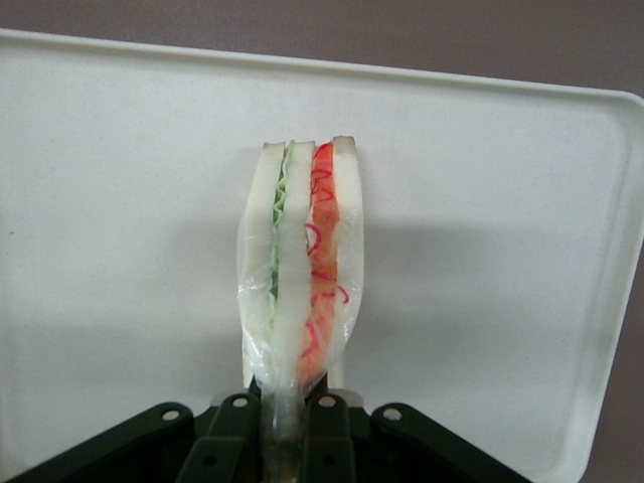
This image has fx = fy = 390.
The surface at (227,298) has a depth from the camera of 22.5 cm.
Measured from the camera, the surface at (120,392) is 23.1 cm away.
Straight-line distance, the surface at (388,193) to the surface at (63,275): 18.6 cm.
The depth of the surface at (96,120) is 19.8 cm.
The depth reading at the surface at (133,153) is 20.3 cm.
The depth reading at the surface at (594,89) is 22.0 cm.
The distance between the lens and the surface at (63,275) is 21.3 cm.
